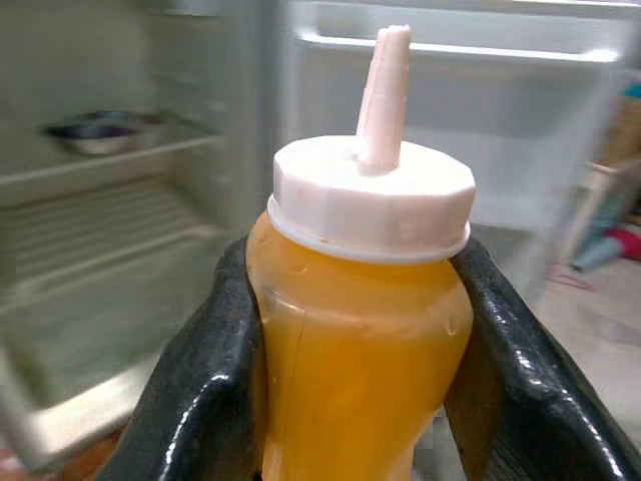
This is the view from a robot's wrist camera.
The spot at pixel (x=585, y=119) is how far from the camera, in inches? I'd estimate 17.2 in.
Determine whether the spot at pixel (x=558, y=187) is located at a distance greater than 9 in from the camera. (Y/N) Y
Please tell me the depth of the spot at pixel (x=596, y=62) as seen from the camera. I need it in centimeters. Depth: 41.6 cm.
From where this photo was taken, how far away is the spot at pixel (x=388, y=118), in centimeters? About 6.2 cm from the camera.
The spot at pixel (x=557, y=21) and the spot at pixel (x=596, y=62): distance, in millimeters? Approximately 64 mm.
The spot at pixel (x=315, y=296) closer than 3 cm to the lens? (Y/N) N
